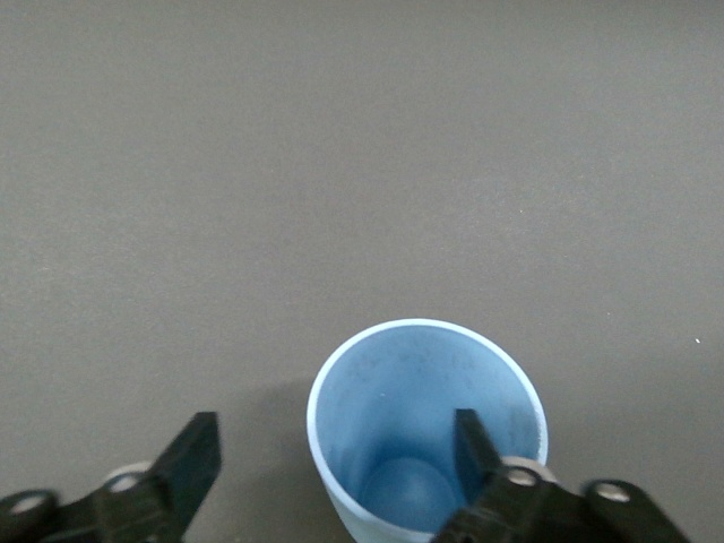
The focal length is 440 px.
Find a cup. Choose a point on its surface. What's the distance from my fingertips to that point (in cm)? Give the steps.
Where the fingertips would meet: at (338, 442), depth ≈ 16.4 cm
Cup: at (388, 390), depth ≈ 18.3 cm
Ahead = object depth - fingertip depth = 18.3 - 16.4 = 1.9 cm
Right of the fingertips ≈ 2.0 cm
Down from the fingertips ≈ -1.4 cm
Distance = sqrt(ahead^2 + right^2 + down^2) = sqrt(1.9^2 + 2.0^2 + (-1.4)^2) = 3.1 cm
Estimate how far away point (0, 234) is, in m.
0.224
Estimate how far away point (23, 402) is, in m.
0.213
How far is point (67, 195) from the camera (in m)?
0.233
